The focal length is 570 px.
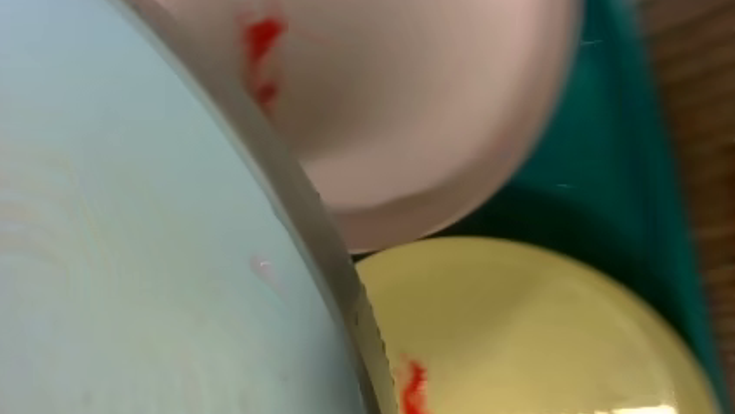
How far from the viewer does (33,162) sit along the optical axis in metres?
0.124

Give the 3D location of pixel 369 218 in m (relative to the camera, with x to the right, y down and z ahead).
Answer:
(0.001, 0.005, 0.240)

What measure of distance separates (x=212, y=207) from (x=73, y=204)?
37 millimetres

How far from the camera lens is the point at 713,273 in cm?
20.3

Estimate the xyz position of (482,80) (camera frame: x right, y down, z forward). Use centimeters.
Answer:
(4.1, -4.5, 20.4)

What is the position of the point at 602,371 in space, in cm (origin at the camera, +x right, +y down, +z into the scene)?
(9.6, 6.7, 22.2)

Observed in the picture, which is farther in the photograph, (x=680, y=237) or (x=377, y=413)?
(x=680, y=237)

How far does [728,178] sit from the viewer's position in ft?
0.636

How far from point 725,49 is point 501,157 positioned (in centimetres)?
8.2

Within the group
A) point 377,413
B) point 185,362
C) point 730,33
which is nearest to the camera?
point 377,413

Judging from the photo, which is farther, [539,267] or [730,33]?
[539,267]

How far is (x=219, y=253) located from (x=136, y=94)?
0.107 feet

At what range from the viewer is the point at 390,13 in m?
0.213

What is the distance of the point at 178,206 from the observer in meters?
0.110

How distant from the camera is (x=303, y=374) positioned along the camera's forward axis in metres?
0.106

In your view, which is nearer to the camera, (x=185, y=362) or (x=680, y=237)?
(x=185, y=362)

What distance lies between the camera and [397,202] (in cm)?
23.4

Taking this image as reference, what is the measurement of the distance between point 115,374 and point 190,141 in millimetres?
60

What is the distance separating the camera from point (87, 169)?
0.118m

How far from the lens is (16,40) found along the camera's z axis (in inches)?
4.58

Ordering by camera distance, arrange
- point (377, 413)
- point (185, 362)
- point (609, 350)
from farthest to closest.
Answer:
point (609, 350) → point (185, 362) → point (377, 413)

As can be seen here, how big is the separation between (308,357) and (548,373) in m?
0.160

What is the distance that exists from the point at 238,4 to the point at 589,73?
0.138m
